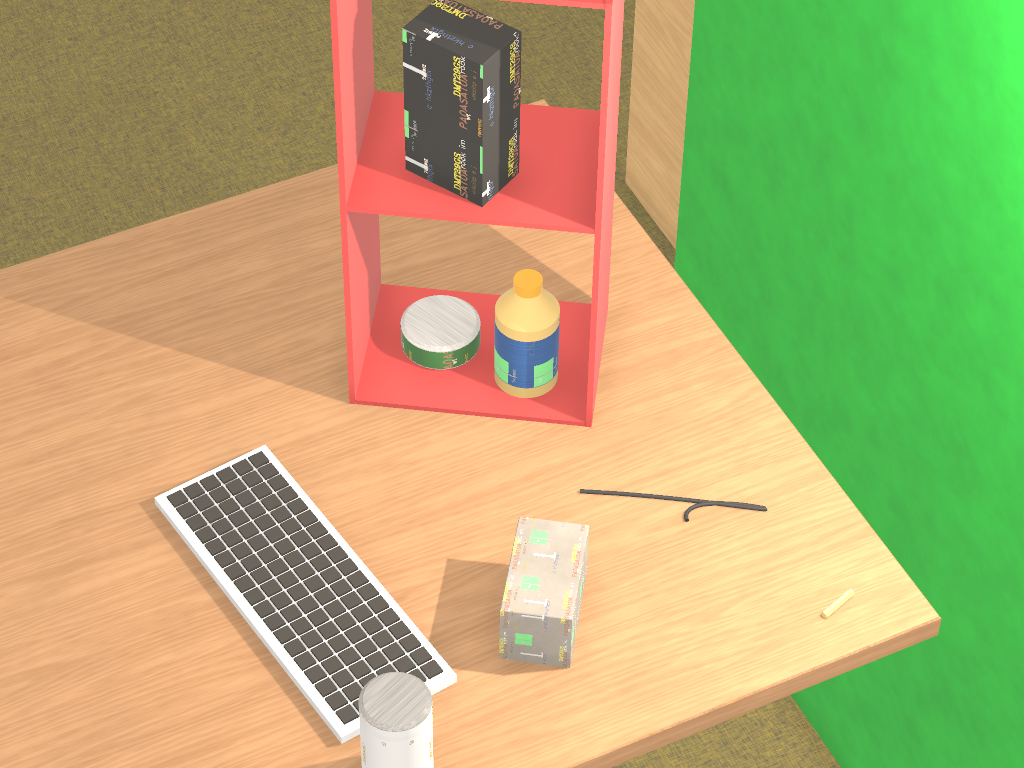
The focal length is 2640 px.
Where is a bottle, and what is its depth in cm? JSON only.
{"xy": [526, 337], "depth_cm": 271.7}
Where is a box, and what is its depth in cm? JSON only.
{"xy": [543, 592], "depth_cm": 251.3}
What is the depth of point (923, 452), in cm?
297.7
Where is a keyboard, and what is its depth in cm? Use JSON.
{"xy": [299, 585], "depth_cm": 259.1}
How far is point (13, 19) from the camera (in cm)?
454.6
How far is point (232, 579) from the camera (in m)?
2.60
